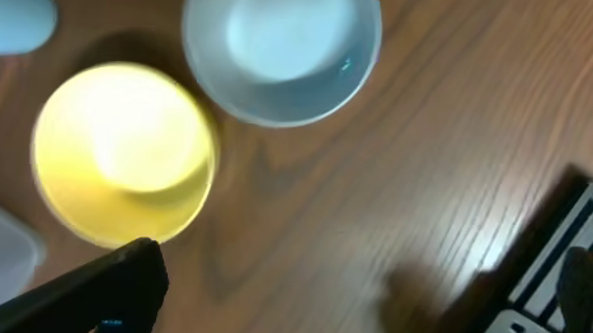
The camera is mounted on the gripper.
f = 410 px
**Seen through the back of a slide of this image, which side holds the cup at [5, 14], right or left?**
right

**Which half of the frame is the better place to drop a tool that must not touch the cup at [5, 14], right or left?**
right

